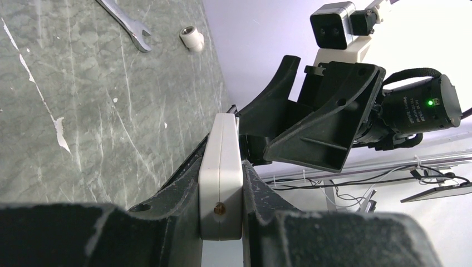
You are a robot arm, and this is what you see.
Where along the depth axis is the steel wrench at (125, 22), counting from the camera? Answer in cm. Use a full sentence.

Looking through the camera, the steel wrench at (125, 22) is about 32.3 centimetres away.

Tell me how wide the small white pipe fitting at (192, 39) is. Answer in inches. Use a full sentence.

From the image, the width of the small white pipe fitting at (192, 39) is estimated at 1.8 inches.

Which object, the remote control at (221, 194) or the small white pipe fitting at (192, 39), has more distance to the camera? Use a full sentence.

Between the remote control at (221, 194) and the small white pipe fitting at (192, 39), the more distant from the lens is the small white pipe fitting.

